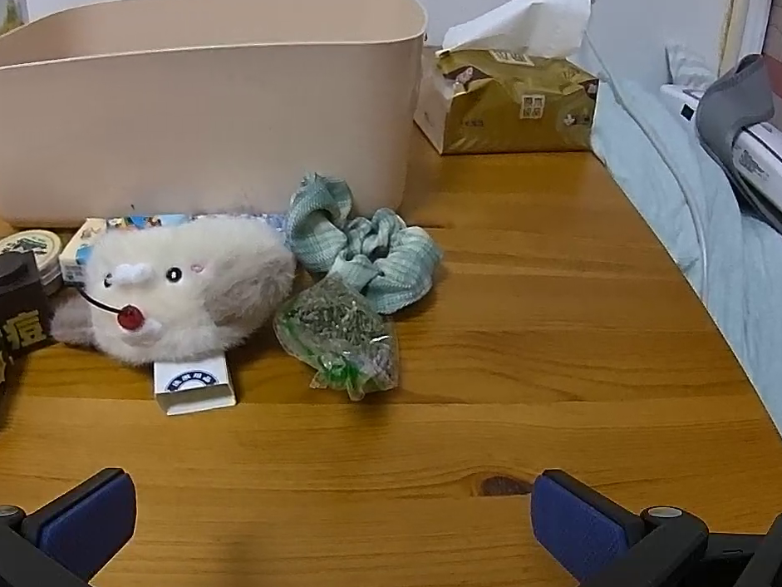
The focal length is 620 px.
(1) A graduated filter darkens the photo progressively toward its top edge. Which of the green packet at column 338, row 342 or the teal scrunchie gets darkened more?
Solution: the teal scrunchie
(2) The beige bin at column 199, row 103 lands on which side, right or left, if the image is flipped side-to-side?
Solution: right
